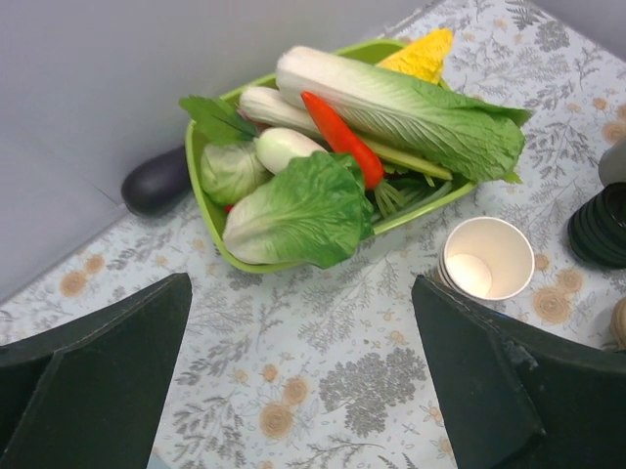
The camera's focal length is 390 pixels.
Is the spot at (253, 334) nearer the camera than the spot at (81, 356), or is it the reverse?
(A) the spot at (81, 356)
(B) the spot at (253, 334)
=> (A)
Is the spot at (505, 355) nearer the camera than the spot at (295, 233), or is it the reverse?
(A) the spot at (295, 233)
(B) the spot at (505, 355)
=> (B)
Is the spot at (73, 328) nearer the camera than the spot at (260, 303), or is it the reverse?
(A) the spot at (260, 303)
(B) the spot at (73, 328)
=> (B)
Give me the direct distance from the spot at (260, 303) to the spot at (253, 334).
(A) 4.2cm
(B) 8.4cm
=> (A)
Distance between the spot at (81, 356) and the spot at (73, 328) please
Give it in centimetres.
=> 1.4cm
